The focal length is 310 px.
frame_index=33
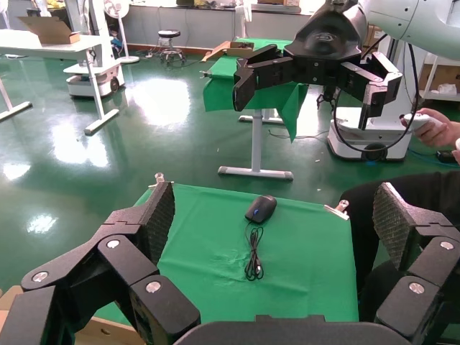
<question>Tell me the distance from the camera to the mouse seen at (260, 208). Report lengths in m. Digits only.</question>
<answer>0.81</answer>
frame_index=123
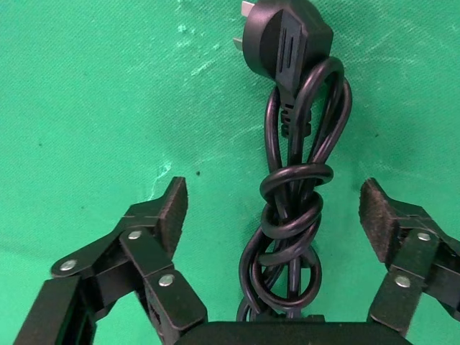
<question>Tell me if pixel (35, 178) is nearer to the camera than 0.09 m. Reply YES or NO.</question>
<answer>NO.</answer>
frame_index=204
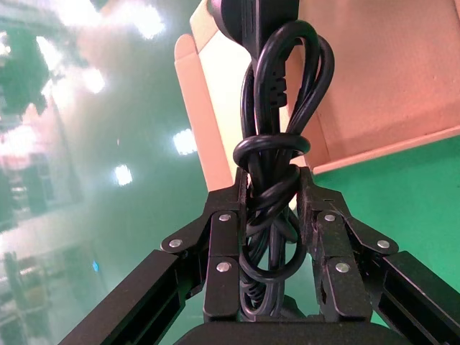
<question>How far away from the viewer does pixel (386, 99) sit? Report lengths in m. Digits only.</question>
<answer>0.33</answer>
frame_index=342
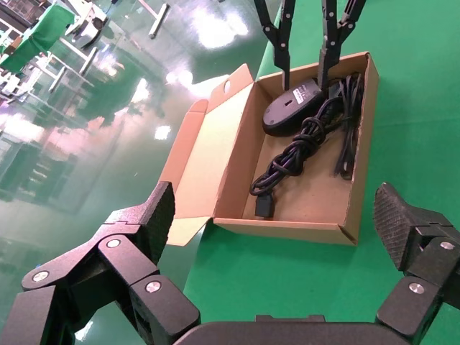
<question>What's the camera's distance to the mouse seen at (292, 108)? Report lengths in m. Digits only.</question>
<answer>0.44</answer>
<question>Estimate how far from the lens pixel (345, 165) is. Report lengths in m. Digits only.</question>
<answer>0.37</answer>
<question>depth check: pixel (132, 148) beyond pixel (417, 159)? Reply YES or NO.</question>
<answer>YES.</answer>
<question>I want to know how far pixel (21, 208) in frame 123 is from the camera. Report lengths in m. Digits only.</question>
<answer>0.24</answer>
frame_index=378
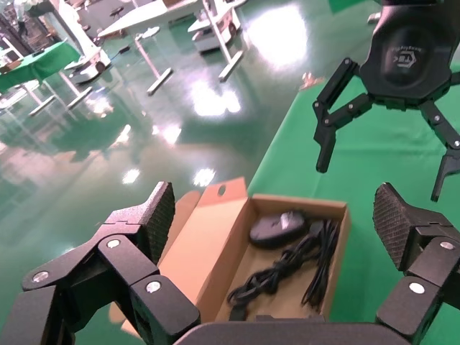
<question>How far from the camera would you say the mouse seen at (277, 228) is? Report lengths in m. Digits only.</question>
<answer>0.52</answer>
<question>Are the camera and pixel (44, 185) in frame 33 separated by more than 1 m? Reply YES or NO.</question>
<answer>YES.</answer>
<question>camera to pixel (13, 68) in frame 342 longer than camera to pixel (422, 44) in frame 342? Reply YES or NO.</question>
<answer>YES.</answer>
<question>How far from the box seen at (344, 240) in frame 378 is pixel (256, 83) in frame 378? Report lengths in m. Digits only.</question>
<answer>2.21</answer>
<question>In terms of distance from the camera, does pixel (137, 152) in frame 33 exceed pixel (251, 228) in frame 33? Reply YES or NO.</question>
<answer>YES.</answer>
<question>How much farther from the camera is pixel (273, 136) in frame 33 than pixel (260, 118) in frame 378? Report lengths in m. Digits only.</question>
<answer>0.54</answer>
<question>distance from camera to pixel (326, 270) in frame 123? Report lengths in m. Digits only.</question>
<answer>0.21</answer>
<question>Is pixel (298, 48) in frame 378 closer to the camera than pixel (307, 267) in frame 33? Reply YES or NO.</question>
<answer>NO.</answer>
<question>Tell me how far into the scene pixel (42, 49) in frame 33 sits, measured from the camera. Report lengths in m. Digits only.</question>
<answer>2.39</answer>
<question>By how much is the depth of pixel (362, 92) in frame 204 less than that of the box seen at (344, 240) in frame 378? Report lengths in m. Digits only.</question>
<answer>0.12</answer>
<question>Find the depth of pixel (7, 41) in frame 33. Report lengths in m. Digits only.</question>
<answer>2.54</answer>
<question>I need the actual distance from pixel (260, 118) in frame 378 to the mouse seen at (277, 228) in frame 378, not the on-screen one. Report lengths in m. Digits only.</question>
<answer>1.69</answer>
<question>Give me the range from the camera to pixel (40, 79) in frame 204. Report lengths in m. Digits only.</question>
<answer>0.87</answer>
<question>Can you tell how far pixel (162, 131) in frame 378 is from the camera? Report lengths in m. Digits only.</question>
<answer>2.56</answer>
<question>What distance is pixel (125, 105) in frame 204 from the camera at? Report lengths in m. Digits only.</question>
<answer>0.64</answer>
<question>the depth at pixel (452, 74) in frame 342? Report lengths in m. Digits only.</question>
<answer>0.35</answer>
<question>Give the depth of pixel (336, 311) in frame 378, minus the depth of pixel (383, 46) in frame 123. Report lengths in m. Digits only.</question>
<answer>0.27</answer>
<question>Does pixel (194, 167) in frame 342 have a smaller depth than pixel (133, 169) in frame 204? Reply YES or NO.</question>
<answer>YES.</answer>
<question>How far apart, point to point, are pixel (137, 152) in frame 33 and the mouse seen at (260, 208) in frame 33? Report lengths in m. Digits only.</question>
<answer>1.87</answer>
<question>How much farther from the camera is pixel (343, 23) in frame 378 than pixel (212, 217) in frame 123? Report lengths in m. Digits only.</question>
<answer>2.45</answer>
